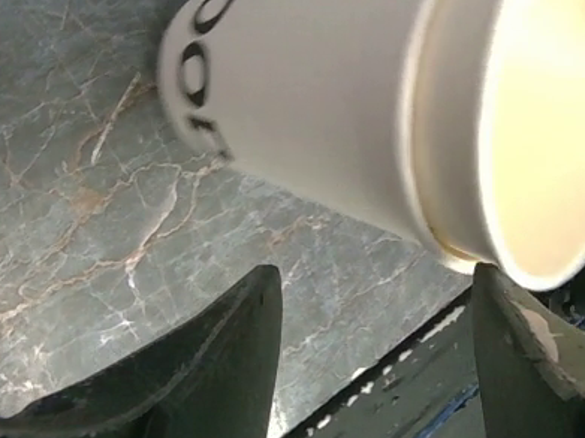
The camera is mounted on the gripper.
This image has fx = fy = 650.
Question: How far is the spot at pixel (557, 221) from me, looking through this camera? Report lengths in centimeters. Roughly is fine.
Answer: 17 centimetres

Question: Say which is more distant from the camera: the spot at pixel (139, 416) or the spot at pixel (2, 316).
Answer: The spot at pixel (2, 316)

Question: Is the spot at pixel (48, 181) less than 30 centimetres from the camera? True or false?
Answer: True

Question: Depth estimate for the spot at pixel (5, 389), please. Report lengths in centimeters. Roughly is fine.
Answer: 21 centimetres

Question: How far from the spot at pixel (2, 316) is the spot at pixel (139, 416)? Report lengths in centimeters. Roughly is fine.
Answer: 16 centimetres

